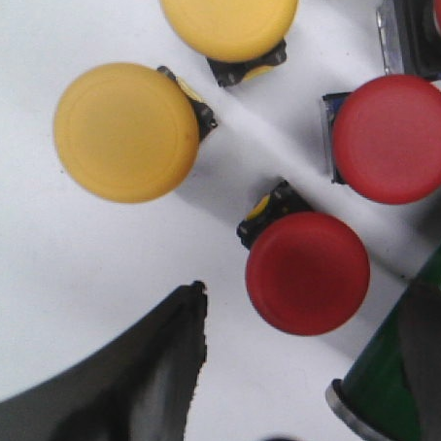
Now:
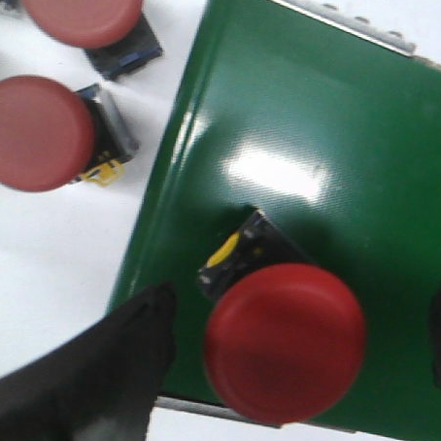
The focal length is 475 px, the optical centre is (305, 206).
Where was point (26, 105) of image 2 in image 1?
[415, 107]
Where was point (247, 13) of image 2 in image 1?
out of view
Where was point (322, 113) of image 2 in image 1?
out of view
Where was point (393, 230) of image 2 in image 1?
out of view
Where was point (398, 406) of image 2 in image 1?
out of view
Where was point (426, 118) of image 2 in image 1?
out of view
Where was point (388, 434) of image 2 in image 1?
out of view
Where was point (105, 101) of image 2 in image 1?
hidden
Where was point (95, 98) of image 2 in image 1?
hidden
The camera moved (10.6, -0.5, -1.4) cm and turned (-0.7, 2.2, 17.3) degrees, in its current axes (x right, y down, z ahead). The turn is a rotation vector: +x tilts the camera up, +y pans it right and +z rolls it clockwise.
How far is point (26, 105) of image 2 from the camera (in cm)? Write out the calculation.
In image 1: (415, 107)
Lens distortion: small
Without the rotation = (415, 107) rotated by (0.7, -2.2, -17.3) degrees = (361, 76)
Shift in x = 361 - 26 = 335 px
Pixels from centre = 361 - 305 = 56 px
Depth = (focal length × move right - pixels from centre × move ahead) / shift = (475 × 10.6 - 56 × (-1.4)) / 335 = (5035 - (-78.4)) / 335 = 5113.4 / 335 = 15.3 cm
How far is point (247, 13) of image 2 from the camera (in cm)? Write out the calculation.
In image 1: out of view, so can't triangulate
Estimated depth ≈ 17.0 cm
